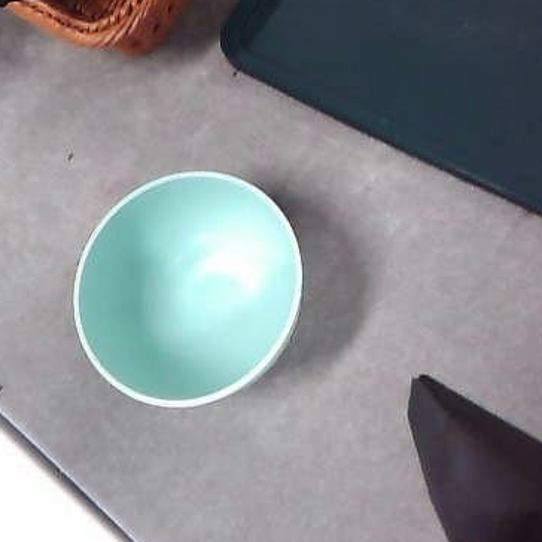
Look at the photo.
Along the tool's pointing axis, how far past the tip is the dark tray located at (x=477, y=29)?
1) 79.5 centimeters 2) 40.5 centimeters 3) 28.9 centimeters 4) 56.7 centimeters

3) 28.9 centimeters

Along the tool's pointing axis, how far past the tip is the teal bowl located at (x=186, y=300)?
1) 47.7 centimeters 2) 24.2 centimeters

2) 24.2 centimeters

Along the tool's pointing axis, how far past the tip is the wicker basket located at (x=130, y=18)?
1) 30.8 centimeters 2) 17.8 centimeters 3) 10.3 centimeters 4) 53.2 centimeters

1) 30.8 centimeters

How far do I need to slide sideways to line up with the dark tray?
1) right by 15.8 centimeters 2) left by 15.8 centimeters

1) right by 15.8 centimeters

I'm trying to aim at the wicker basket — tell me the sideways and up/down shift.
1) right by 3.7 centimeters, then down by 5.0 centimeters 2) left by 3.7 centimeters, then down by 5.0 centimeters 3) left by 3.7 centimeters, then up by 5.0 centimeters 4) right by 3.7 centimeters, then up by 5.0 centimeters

3) left by 3.7 centimeters, then up by 5.0 centimeters

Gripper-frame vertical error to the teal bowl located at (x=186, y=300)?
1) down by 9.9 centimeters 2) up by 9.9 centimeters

1) down by 9.9 centimeters

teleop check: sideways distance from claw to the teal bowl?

Left by 0.4 centimeters

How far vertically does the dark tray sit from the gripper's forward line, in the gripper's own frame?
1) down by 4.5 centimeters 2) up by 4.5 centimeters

2) up by 4.5 centimeters

